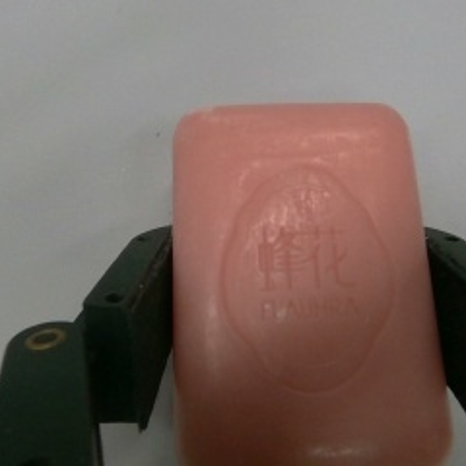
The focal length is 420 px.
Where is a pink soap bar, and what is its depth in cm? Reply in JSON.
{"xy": [309, 364], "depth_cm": 7.4}
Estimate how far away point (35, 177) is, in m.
0.114
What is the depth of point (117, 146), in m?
0.117
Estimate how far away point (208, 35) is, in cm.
12.5
